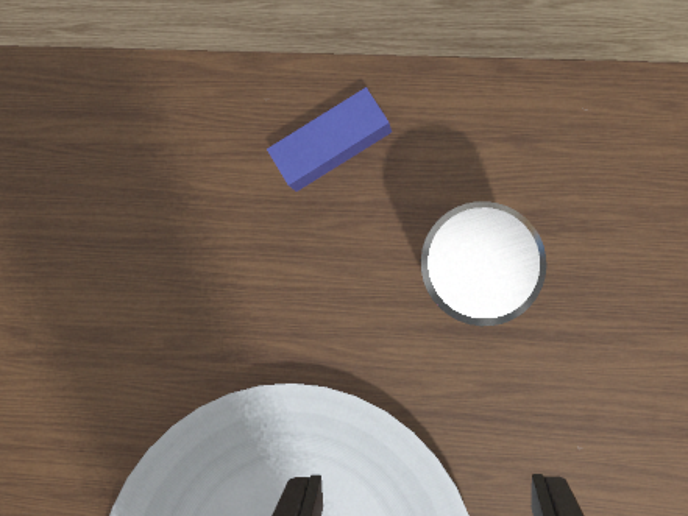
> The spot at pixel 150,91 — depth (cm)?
About 48.1 cm.
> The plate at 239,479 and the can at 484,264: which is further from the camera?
The plate, by depth.
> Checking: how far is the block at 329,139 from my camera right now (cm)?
Close to 42.8 cm.
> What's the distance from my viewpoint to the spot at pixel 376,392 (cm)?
Close to 43.0 cm.
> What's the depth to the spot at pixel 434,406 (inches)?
Approximately 16.6 in.
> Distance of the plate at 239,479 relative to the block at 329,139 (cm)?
24.8 cm or so.
